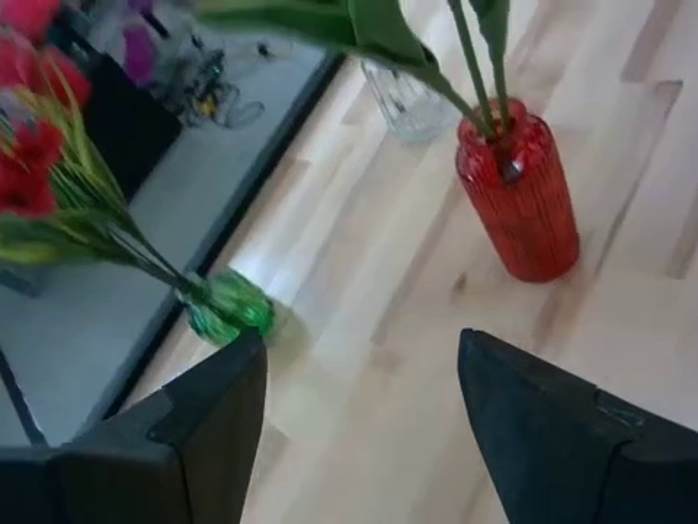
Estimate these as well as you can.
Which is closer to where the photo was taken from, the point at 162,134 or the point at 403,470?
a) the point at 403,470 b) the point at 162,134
a
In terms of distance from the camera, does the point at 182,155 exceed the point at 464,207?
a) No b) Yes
b
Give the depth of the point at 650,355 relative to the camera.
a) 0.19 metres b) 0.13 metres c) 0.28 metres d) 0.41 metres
c
